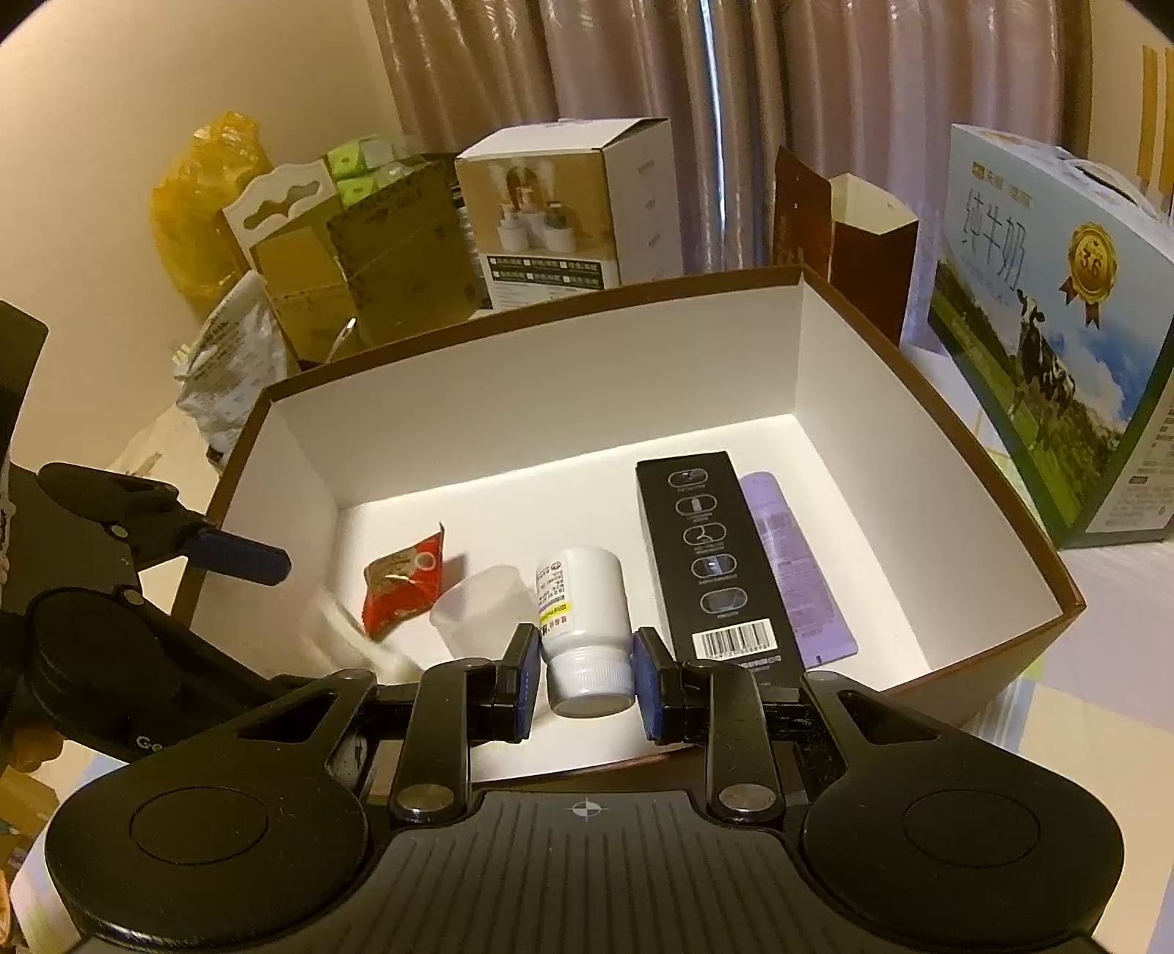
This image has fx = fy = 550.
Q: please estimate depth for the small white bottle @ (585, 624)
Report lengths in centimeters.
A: The depth is 13.2 cm.
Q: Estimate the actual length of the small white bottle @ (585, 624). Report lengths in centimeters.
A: Around 4.5 cm long.
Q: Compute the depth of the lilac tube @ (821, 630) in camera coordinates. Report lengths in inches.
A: 9.8 in.
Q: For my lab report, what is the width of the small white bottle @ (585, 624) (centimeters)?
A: I'd estimate 2.2 cm.
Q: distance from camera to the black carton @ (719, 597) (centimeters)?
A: It's roughly 19.2 cm from the lens.
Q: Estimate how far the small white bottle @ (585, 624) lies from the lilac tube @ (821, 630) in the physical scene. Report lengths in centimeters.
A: It's about 16.6 cm.
